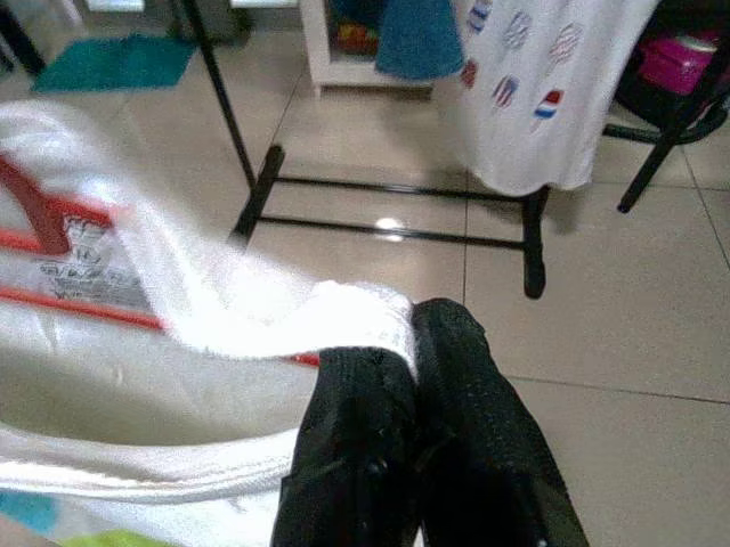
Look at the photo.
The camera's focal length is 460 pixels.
Of point column 325, row 72 and point column 464, row 351, which lies nearer to the camera? Reply in plain English. -> I'd say point column 464, row 351.
Of point column 406, row 212 and point column 603, row 401, which lies nearer to the camera? Reply in plain English. -> I'd say point column 603, row 401.
Of point column 600, row 68 and point column 404, row 238, which lies nearer to the camera? Reply in plain English. -> I'd say point column 600, row 68.
what's the real distance point column 464, row 351 to point column 406, row 212
Reply in plain English. -> It's about 99.0cm.
Please tell me the depth of point column 519, row 415 as seen from the camera. Reply in plain English. -> Estimated at 6.3cm.
